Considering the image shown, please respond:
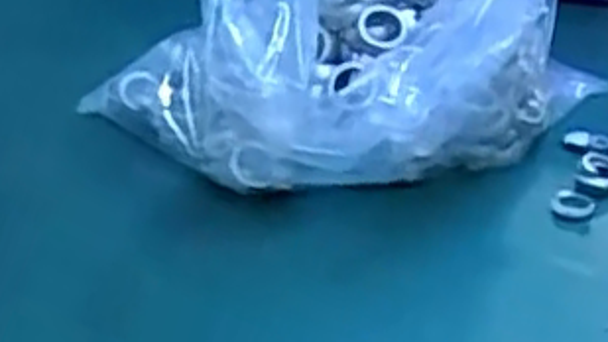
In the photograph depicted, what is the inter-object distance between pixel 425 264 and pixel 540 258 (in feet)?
0.181

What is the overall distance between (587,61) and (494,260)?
7.99 inches

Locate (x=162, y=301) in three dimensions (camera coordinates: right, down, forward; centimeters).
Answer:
(-6.3, 5.9, 54.9)

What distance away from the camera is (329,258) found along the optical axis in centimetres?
56.4

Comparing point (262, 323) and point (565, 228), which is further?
point (565, 228)

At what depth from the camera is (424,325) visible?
20.38 inches

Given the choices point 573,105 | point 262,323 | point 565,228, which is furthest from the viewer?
point 573,105

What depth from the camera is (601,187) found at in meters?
0.601

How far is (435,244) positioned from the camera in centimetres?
56.6

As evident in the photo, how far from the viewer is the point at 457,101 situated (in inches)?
23.77

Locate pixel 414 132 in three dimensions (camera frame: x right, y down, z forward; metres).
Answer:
(0.055, -0.019, 0.596)

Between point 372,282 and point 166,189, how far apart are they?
0.462 feet

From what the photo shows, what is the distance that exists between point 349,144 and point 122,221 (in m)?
0.121

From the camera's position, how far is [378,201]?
594 mm

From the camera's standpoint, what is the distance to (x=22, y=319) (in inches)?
21.75

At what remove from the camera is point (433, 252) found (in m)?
0.560

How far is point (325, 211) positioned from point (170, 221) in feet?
0.256

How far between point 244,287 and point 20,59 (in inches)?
12.67

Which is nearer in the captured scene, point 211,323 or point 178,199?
point 211,323

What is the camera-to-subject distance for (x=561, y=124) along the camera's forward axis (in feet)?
2.136

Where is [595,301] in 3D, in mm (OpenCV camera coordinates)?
(131, 59, 531)

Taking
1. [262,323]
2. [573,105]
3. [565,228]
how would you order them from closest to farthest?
[262,323]
[565,228]
[573,105]
